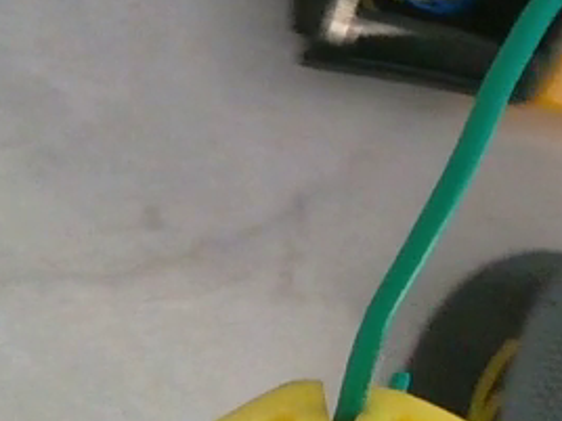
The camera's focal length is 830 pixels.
Of the spot at pixel (42, 65) and the spot at pixel (370, 296), which has the smaller depth? Tell me briefly.

The spot at pixel (42, 65), by the look of it.

What's the z-distance of the spot at pixel (110, 32) from the camera? Tell me briefly.

The depth is 0.315 m.

Checking: how far is the spot at pixel (542, 101) from my camera right now? Tell me briefly.

Approximately 0.374 m.

Length of the straight line joining the spot at pixel (542, 101) and the spot at pixel (42, 65)? Tell me briefly.

Approximately 0.220 m.

From this vantage point, how far off is the spot at pixel (372, 124)? Tell me briefly.

I'd estimate 0.364 m.

camera to the spot at pixel (533, 386) distance pls
Tell me briefly.

It's roughly 0.291 m from the lens.

